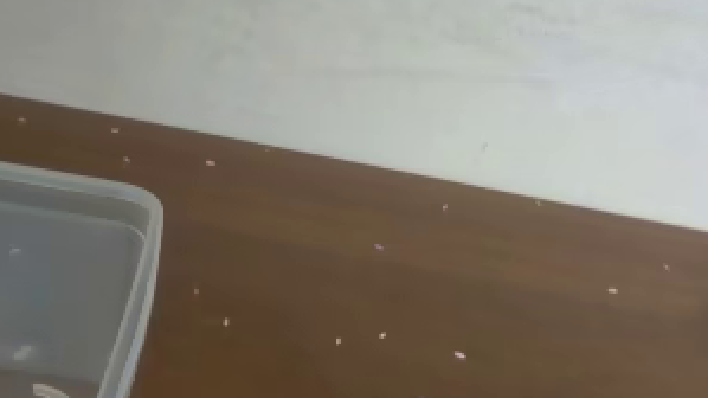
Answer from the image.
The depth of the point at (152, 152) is 572 mm.
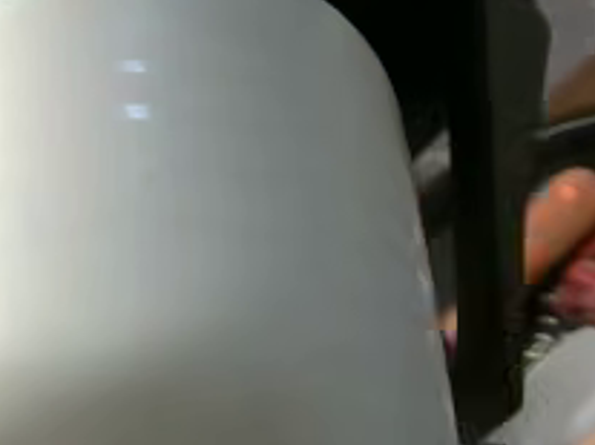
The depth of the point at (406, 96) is 187 mm.
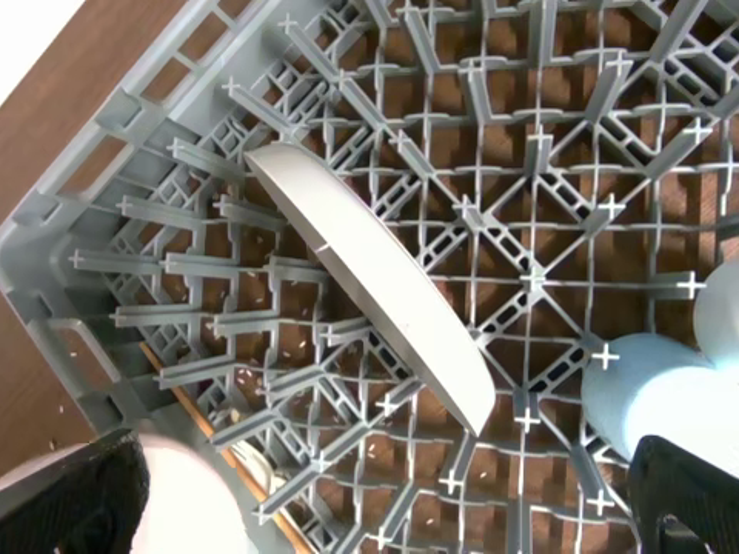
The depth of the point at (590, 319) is 328 mm.
